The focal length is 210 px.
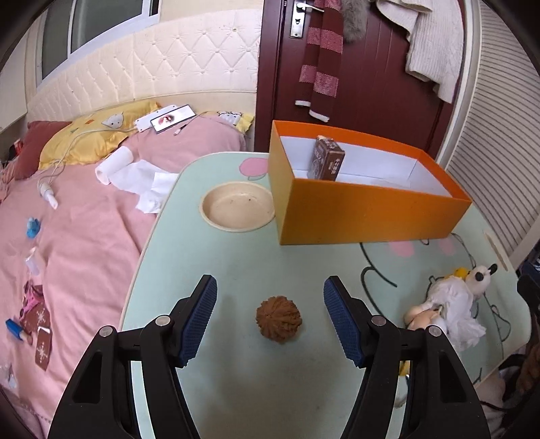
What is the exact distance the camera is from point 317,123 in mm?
693

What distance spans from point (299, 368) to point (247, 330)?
0.043 metres

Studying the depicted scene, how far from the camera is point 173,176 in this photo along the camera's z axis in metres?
0.338

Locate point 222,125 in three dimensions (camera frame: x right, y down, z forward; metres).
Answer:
(-0.138, -0.305, 0.567)

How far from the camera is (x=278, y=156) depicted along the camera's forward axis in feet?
0.582

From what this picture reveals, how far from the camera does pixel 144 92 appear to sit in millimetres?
617

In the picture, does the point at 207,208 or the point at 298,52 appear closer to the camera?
the point at 207,208

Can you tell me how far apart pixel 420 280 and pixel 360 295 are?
0.250 feet

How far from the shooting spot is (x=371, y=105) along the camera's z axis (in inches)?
23.94

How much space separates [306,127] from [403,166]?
0.553 ft

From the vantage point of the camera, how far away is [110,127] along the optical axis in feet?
1.521

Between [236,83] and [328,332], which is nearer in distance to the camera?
[328,332]

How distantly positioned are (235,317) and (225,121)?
62.0cm

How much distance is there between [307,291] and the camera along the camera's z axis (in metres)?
0.151

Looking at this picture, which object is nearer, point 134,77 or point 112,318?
point 112,318

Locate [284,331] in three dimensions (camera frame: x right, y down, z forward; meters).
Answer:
(0.010, 0.062, 0.112)

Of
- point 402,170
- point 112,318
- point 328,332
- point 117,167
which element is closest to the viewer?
point 328,332

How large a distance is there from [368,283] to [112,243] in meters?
0.353

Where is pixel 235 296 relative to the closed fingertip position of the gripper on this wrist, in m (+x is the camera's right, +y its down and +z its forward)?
(-0.023, 0.016, 0.013)

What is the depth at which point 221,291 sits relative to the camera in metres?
0.145

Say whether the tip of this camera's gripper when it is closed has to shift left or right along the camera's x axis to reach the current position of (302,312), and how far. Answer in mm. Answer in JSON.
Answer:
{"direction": "right", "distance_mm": 24}

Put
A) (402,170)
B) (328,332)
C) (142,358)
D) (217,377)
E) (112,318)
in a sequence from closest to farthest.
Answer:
(142,358) < (217,377) < (328,332) < (112,318) < (402,170)

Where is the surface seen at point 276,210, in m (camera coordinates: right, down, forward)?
(0.007, -0.015, 0.197)

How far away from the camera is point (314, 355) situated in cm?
11.7

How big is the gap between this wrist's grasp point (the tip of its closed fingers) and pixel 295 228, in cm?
5.2

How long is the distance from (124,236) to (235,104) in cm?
62.1

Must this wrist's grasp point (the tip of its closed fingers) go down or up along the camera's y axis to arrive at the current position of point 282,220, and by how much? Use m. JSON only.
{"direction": "up", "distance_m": 0.040}
